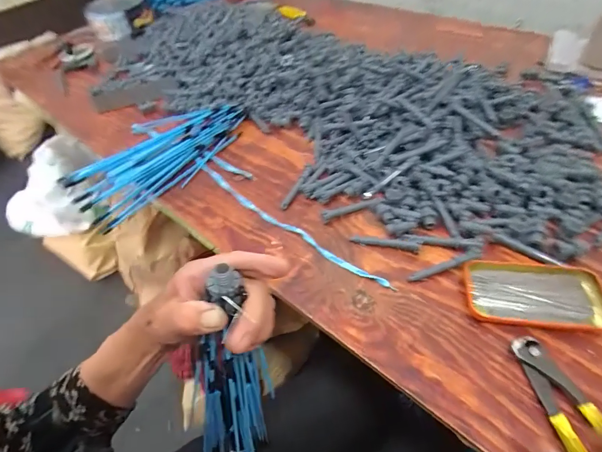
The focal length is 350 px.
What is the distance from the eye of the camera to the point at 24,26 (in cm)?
117.1

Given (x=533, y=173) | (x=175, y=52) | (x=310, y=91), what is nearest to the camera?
(x=533, y=173)

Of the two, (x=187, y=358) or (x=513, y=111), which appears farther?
(x=187, y=358)

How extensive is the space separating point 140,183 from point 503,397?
60.5cm

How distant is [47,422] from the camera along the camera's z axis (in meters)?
0.324

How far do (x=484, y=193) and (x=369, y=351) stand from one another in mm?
293

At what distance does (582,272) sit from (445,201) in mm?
179

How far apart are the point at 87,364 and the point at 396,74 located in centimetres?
66.6

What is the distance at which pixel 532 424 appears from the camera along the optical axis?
326 mm

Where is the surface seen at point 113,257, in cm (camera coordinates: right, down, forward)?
(-78.3, 13.3, 143.0)

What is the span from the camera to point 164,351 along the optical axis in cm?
33.1

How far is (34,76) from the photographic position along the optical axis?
1.074m

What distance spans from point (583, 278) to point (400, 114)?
0.355m

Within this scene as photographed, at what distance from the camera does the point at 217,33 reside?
2.988 ft

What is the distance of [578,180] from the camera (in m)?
0.500

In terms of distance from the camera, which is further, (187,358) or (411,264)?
(187,358)

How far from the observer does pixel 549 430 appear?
321 mm

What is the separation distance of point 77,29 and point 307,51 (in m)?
1.081

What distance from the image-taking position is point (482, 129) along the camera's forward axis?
0.592 meters

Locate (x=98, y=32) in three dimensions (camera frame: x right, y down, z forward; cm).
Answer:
(-68.4, -65.1, 116.9)

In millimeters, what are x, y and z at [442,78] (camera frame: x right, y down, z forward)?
(263, -274, 651)

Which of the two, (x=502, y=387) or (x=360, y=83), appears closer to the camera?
(x=502, y=387)

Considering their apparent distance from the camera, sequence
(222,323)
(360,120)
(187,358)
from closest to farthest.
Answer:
(222,323) → (360,120) → (187,358)
